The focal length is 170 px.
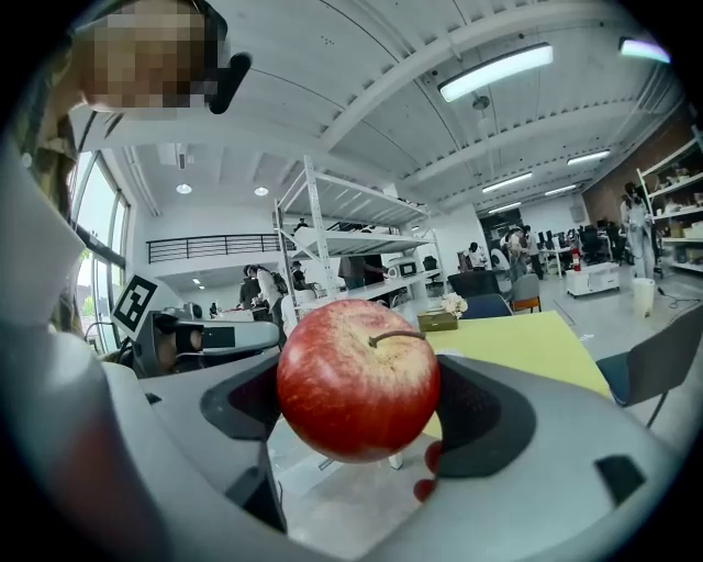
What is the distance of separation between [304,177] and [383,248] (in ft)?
4.133

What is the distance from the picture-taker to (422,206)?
2273mm

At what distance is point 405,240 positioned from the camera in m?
1.666

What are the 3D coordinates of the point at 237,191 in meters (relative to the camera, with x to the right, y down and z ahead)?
(-4.139, -3.011, 4.753)

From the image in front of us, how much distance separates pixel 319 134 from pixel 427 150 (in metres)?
1.789

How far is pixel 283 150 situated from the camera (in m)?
1.531

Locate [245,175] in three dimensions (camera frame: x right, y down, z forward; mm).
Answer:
(-3375, -3133, 4083)

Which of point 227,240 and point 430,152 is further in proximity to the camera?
point 227,240

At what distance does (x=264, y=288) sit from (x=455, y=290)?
272.5cm

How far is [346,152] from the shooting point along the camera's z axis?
79.28 inches

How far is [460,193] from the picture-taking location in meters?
4.091

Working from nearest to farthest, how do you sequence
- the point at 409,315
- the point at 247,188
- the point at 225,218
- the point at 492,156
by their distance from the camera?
the point at 409,315
the point at 492,156
the point at 247,188
the point at 225,218

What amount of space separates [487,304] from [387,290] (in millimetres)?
757

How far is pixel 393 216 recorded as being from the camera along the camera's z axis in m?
2.217

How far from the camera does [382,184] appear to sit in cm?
273.1

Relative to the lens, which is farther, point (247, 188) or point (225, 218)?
point (225, 218)

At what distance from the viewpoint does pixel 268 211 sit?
6.649 meters
